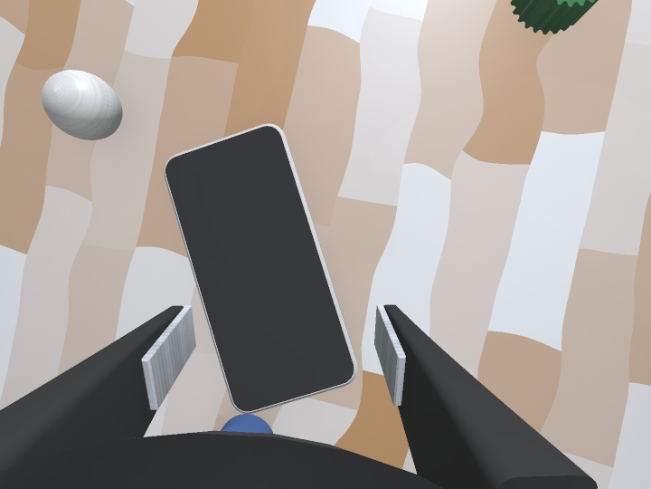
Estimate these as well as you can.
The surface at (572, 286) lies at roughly 16.7 centimetres from the camera.
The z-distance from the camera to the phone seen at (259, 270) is 16.8 centimetres.
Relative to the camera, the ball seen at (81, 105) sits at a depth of 15.4 centimetres.
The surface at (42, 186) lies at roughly 18.6 centimetres from the camera.
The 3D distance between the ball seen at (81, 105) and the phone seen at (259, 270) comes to 11.6 centimetres.
